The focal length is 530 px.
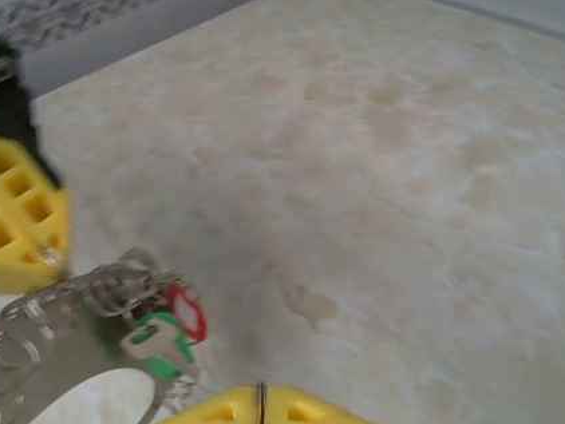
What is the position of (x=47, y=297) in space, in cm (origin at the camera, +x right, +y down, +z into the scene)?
(-8.8, 3.2, 19.4)

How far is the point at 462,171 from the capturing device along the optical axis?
46.3cm

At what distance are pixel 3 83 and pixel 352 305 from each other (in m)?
0.261

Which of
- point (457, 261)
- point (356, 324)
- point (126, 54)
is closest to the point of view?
point (356, 324)

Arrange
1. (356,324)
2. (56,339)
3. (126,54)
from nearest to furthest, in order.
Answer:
(56,339)
(356,324)
(126,54)

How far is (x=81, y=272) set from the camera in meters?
0.444

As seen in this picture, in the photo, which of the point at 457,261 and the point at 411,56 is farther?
the point at 411,56

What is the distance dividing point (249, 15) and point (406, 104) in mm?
337

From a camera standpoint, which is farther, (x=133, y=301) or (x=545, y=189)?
(x=545, y=189)

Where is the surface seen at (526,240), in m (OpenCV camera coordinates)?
(0.182, 0.021, 0.399)

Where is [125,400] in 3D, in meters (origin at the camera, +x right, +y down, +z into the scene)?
(-0.106, 0.128, 0.350)

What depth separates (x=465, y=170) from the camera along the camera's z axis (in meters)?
0.463

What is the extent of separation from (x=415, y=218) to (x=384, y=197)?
1.41 inches

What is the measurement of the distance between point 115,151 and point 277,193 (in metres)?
0.206

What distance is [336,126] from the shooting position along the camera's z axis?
21.23 inches

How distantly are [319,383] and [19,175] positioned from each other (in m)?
0.224

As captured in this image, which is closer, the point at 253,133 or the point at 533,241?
the point at 533,241

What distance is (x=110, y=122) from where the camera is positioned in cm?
61.7

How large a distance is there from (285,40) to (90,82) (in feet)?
0.881

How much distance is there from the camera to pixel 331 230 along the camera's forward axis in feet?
1.430

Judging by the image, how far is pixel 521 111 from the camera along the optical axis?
0.510 m

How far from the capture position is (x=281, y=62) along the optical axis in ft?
2.153

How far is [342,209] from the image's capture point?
453 millimetres
